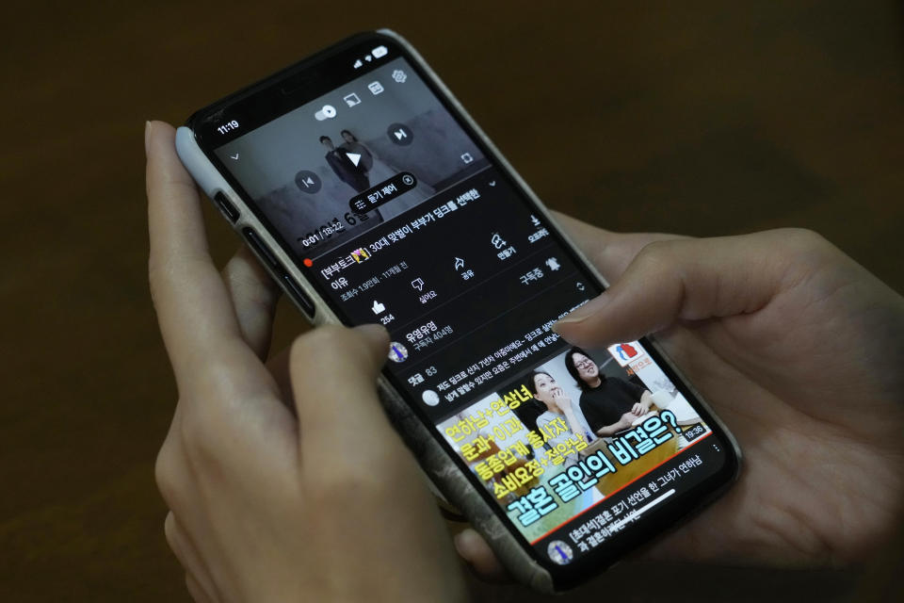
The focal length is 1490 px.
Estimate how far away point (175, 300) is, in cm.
34.7
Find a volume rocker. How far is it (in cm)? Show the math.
Location: (279, 271)
Edges: (243, 228), (313, 317)
Size in pixels = √((313 − 243)² + (317 − 228)²) = 113 px
Actual size ≈ 2.8 cm
Depth = focal length × actual size / size in pixels = 1490 × 2.8 / 113 = 36.9 cm
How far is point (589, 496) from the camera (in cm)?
35.8
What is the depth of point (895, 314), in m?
0.375
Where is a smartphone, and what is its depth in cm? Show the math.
Location: (459, 305)
Edges: (266, 79), (654, 535)
Size in pixels = √((654 − 266)² + (535 − 79)²) = 599 px
Actual size ≈ 14.8 cm
Depth = focal length × actual size / size in pixels = 1490 × 14.8 / 599 = 36.8 cm
